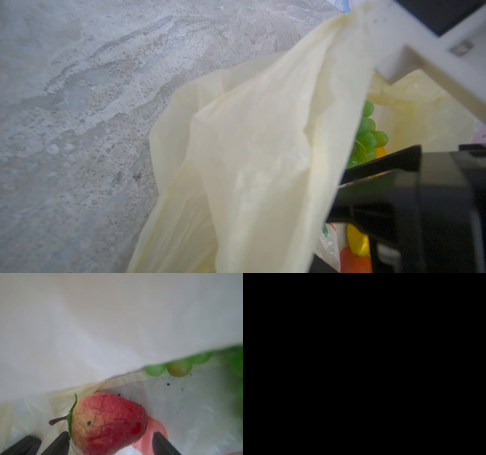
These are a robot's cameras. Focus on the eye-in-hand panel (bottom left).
the strawberry at <108, 422> physical width: 2.4 inches.
the strawberry at <108, 422> distance from lens: 3.4 inches.
